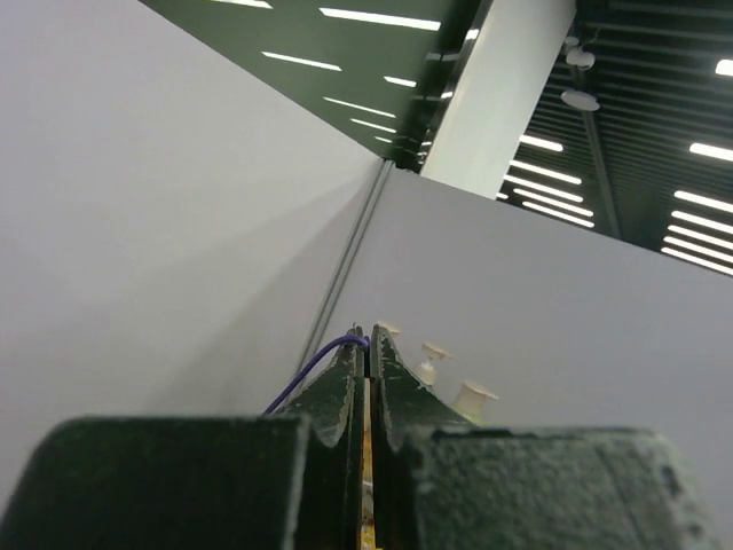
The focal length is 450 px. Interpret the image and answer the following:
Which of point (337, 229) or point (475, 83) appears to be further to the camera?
point (475, 83)

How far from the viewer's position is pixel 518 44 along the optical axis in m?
1.555

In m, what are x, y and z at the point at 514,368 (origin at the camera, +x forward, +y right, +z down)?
(0.896, 0.282, 0.185)

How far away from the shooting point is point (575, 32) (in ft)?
6.107

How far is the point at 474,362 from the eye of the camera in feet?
3.078

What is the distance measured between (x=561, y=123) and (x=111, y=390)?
9.068 feet

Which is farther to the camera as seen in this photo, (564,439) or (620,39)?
(620,39)

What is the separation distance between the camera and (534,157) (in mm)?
3389

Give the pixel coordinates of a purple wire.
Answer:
(302, 375)

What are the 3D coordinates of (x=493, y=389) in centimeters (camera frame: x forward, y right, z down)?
(91.4, 24.3, 23.0)

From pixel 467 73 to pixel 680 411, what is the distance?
3.525 feet

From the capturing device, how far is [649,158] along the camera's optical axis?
261.5 cm

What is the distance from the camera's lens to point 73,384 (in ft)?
2.296

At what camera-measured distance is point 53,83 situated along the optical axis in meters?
0.529

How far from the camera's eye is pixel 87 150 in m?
0.586

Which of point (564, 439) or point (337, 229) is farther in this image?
point (337, 229)

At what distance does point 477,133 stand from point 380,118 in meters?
0.409

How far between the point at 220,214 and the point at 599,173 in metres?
3.020
